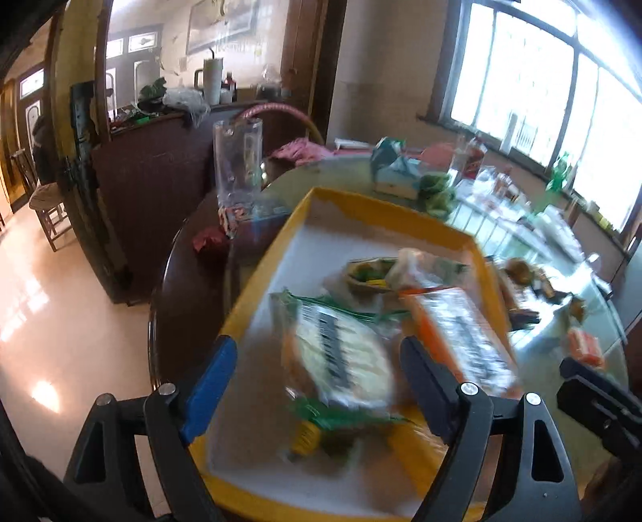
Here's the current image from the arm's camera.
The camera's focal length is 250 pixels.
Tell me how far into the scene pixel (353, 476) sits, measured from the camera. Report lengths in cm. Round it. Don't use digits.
twelve centimetres
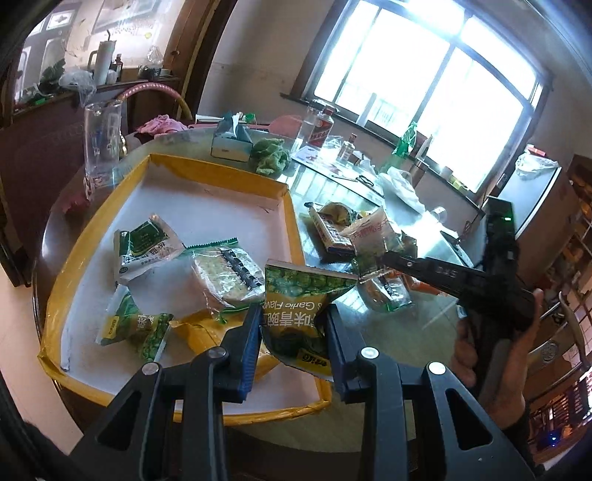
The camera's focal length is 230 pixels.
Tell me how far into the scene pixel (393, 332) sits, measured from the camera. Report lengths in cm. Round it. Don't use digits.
thirty-one centimetres
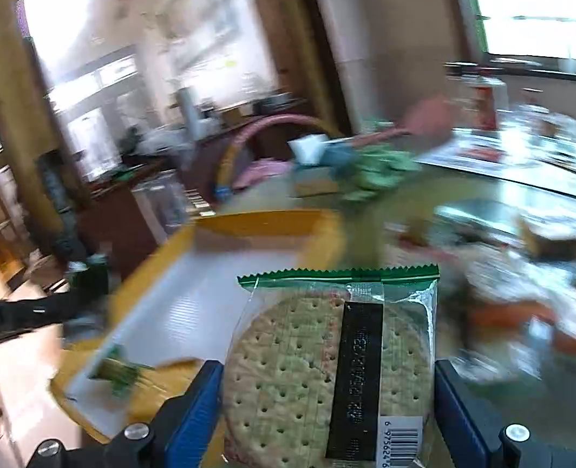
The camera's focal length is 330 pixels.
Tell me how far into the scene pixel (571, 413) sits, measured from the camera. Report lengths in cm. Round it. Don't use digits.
fifteen centimetres
